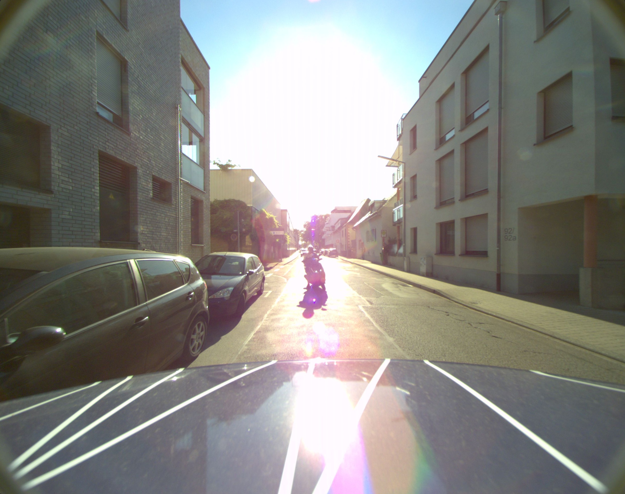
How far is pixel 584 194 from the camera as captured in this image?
16.9ft

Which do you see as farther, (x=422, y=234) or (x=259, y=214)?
(x=259, y=214)

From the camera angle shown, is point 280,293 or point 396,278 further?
point 396,278

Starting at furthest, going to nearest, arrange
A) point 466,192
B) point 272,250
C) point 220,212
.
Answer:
point 272,250 → point 220,212 → point 466,192

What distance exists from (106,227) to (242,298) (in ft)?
13.4

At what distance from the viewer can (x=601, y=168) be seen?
498 centimetres

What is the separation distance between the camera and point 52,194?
4.37 m

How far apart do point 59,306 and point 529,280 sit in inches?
392

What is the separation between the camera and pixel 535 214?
6235 millimetres

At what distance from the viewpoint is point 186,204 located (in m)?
9.59

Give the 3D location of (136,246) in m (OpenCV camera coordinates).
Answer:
(-5.22, -0.09, 6.47)

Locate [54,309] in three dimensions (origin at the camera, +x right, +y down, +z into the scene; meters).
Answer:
(-1.96, 0.45, 1.66)

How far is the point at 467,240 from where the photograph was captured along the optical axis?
9.12 metres

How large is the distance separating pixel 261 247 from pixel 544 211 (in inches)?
822

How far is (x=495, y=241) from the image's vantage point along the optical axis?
7531 mm

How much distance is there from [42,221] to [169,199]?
3949 mm

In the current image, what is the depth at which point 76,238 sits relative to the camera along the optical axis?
4.82m

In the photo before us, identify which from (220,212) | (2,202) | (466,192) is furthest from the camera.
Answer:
(220,212)

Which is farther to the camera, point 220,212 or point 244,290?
point 220,212

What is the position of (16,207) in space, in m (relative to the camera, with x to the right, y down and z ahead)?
(-5.19, -0.73, 3.83)

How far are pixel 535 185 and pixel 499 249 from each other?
206 cm

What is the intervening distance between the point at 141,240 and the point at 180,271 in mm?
4743

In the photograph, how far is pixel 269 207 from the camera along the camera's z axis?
2840cm
